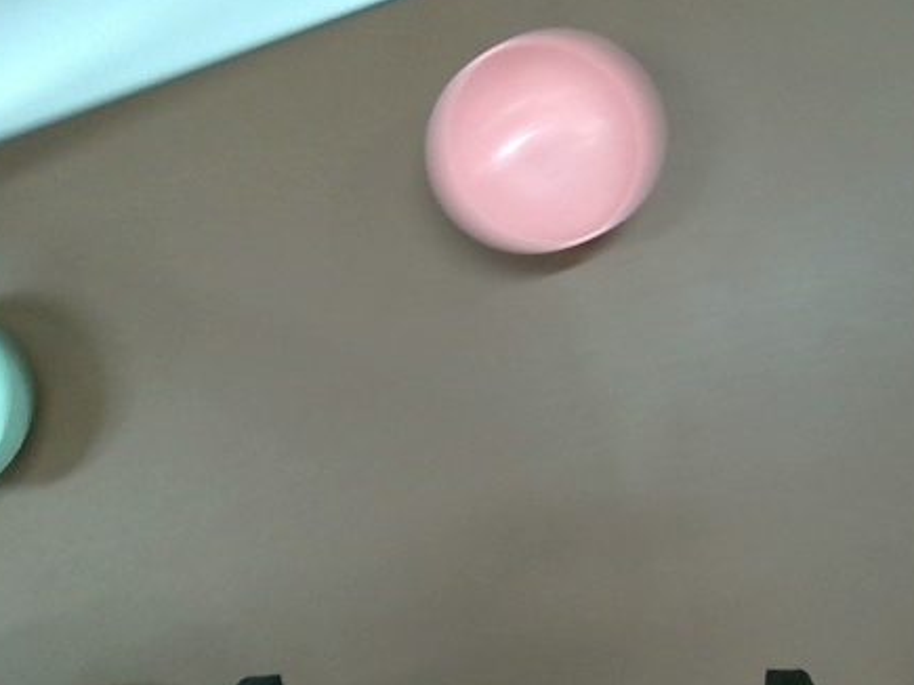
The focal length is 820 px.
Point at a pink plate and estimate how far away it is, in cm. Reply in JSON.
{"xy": [545, 135], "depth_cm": 54.2}
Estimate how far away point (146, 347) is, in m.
0.571
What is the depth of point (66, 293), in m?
0.576
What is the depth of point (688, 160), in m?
0.551
